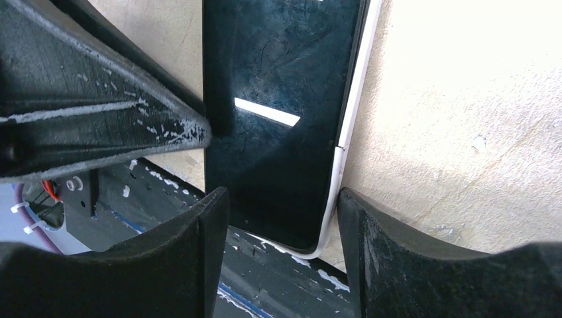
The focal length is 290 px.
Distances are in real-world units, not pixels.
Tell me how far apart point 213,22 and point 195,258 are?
0.111m

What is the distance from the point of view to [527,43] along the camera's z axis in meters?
0.101

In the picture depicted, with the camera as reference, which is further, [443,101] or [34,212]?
[34,212]

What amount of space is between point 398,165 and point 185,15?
0.139m

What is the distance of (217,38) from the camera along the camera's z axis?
0.463 ft

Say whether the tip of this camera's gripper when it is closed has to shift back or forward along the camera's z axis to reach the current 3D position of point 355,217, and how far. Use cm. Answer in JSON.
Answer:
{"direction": "back", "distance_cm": 3.8}

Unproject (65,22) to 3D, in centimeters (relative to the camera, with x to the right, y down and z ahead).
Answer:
(-7.3, -4.7, 9.4)

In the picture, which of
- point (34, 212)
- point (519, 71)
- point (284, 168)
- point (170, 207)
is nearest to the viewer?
point (519, 71)

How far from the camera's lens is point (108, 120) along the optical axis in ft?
0.360

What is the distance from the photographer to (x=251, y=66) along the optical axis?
0.453 feet

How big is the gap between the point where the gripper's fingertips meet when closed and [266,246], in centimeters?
5.3

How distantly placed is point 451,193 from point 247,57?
11.3 centimetres

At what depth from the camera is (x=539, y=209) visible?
0.377ft

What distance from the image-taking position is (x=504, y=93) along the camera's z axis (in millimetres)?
108

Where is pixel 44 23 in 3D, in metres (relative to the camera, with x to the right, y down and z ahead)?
(-0.075, -0.044, 0.088)

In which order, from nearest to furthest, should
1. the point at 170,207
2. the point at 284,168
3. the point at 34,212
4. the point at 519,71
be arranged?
the point at 519,71 → the point at 284,168 → the point at 170,207 → the point at 34,212

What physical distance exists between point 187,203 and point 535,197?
0.193 meters

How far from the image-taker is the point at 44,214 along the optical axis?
12.16 inches

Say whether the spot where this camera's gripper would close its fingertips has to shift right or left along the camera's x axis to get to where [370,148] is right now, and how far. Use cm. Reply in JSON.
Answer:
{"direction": "right", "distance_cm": 4.2}

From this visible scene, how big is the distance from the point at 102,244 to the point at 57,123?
209 millimetres

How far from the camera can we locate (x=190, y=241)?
0.087 meters

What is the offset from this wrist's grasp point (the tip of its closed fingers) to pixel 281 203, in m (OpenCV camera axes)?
(-0.001, 0.006, 0.004)

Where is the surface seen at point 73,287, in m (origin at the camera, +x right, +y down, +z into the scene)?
(-0.033, 0.019, 0.044)

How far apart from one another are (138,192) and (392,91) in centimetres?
20.0

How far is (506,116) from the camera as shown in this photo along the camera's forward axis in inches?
4.34

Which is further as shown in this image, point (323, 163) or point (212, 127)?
point (212, 127)
